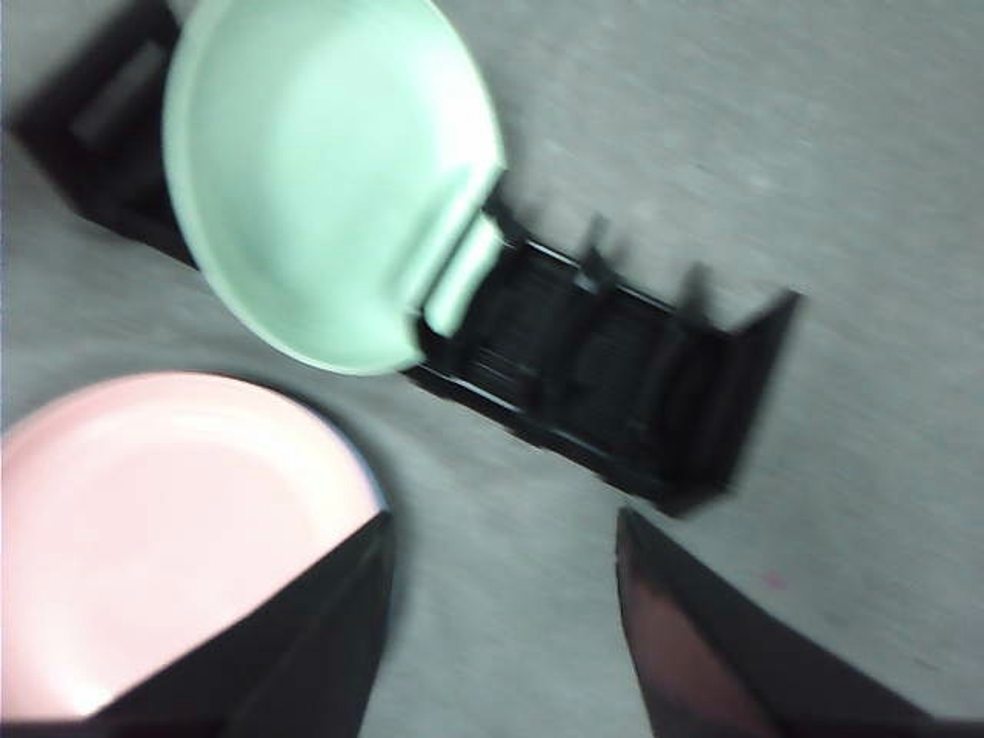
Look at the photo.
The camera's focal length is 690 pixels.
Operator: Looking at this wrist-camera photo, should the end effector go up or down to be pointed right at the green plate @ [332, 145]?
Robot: up
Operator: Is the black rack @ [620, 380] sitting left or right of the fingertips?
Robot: right
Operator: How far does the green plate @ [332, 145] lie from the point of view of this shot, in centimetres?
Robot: 36.0
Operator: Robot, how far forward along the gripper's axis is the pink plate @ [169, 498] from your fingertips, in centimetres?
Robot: 20.8
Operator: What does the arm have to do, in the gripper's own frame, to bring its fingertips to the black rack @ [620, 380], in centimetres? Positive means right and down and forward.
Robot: 6.9, 8.4, 27.6
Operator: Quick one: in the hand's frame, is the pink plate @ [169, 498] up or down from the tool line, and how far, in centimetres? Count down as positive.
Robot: 12.2
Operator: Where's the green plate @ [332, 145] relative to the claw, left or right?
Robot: left
